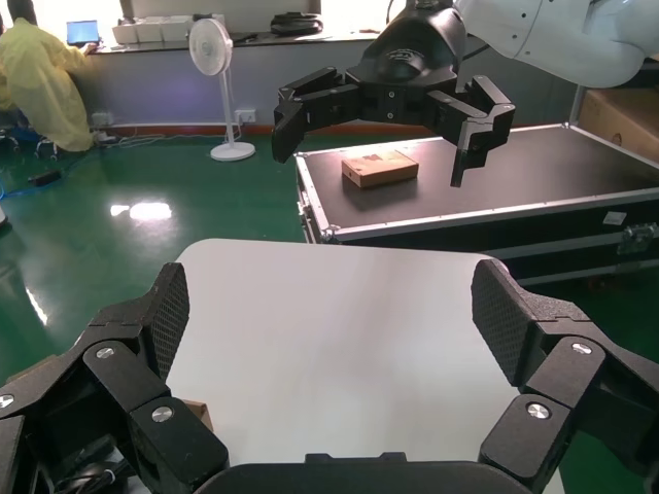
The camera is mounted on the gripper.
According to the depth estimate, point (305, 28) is 11.0 feet from the camera.
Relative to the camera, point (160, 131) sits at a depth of 12.5 feet.
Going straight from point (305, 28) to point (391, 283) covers 10.3 feet.
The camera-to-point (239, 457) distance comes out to 1.6 feet.
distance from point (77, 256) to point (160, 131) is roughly 6.0 feet
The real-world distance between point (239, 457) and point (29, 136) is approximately 13.6 feet.
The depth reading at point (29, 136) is 11.8 feet.
